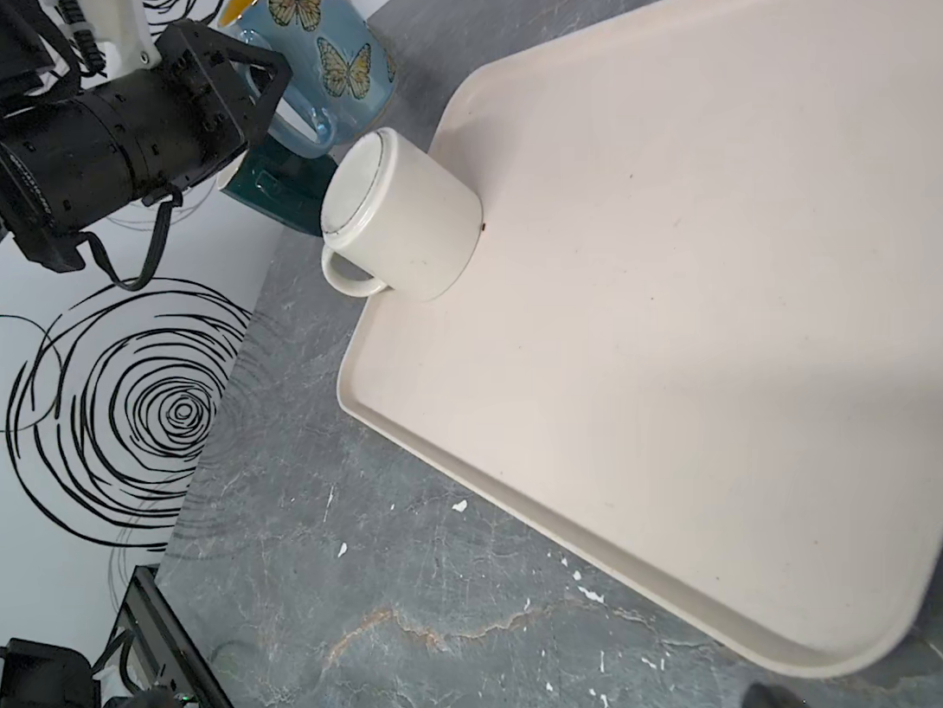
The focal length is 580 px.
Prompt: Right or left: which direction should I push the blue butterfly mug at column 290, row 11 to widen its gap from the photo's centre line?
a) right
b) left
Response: b) left

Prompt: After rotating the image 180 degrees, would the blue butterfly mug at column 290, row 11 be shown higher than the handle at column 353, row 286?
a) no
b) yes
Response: a) no

